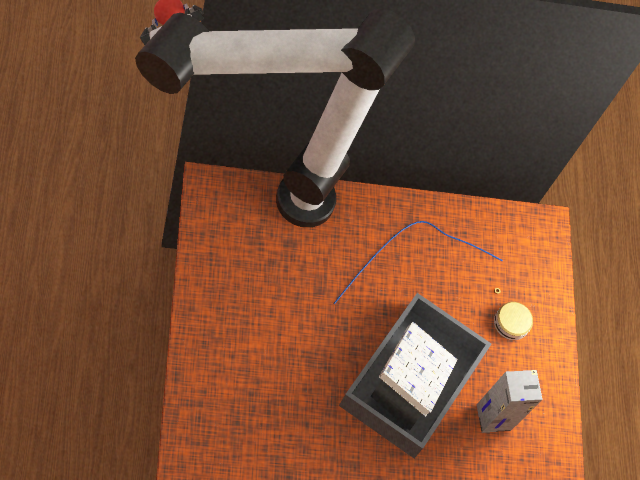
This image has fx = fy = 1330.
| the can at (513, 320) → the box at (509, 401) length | 0.3 meters |
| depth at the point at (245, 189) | 3.1 meters |
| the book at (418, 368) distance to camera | 2.9 meters |
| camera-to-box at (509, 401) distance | 2.8 meters |
